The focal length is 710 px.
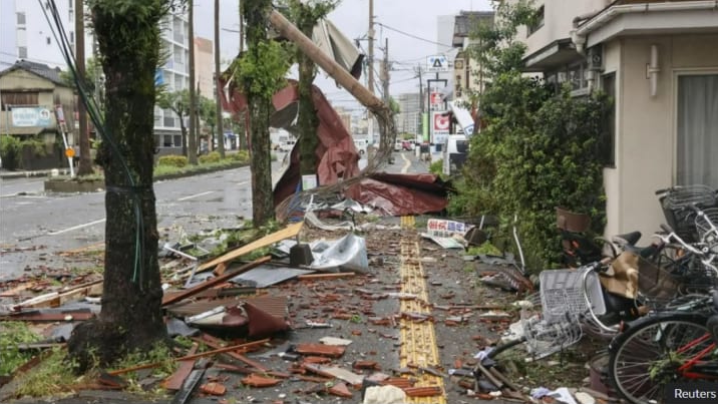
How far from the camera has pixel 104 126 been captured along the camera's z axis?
5.78 m

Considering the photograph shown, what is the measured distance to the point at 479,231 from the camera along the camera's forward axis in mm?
11997

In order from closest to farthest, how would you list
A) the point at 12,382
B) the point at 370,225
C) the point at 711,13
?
the point at 12,382, the point at 711,13, the point at 370,225

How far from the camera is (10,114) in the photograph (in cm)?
4963

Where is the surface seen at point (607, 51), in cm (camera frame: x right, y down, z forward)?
(315, -191, 898)

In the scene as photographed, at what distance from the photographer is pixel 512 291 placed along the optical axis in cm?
844

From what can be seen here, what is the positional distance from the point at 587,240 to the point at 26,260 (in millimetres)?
9036

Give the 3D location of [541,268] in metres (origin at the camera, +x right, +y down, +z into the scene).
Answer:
(2.28, 0.83, 8.86)

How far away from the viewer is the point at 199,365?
5697mm

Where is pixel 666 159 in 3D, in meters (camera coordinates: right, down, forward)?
(3.59, -0.49, 8.27)

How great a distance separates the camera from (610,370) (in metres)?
4.98

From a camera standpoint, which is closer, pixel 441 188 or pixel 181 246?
pixel 181 246

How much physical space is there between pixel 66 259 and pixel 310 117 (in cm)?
821

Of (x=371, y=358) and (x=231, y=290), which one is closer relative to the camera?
(x=371, y=358)

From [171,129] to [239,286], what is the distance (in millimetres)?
72707

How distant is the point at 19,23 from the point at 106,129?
77.2 m

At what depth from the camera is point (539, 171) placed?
886 centimetres

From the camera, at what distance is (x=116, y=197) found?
5.82 m

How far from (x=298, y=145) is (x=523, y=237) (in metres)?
9.95

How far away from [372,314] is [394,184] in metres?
9.76

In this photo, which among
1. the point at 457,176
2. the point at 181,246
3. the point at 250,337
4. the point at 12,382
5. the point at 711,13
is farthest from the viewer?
the point at 457,176

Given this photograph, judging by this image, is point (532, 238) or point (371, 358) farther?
point (532, 238)

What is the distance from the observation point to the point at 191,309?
712cm
